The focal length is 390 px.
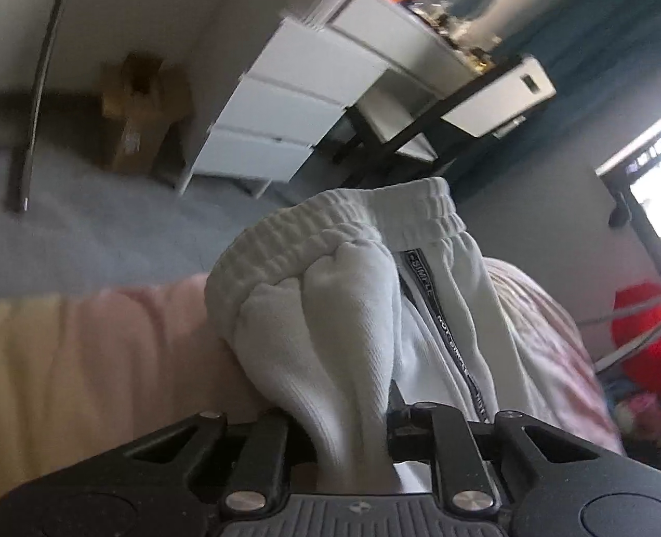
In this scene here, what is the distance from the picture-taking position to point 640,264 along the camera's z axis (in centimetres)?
124.0

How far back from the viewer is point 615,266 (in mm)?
1323

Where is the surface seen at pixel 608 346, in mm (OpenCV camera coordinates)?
(1017, 277, 1137)

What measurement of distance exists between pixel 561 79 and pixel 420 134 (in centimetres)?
73.7

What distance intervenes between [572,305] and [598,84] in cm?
100.5

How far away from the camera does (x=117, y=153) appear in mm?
925

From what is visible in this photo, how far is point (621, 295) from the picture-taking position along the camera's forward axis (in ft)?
3.587

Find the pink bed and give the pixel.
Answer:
(71,349)

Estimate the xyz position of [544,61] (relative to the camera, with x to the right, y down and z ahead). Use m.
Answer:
(0.923, -0.947, 1.352)

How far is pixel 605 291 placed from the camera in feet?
4.429

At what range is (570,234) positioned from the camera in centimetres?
146.7

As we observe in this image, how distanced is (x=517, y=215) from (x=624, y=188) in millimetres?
541

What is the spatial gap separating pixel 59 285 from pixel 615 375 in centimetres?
183.6

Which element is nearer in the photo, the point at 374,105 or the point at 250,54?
the point at 250,54

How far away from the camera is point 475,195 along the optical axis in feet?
5.785

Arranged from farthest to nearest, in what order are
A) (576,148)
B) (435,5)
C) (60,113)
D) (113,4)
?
(576,148) → (435,5) → (60,113) → (113,4)

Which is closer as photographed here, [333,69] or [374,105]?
[333,69]

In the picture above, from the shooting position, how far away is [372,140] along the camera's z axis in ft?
3.996
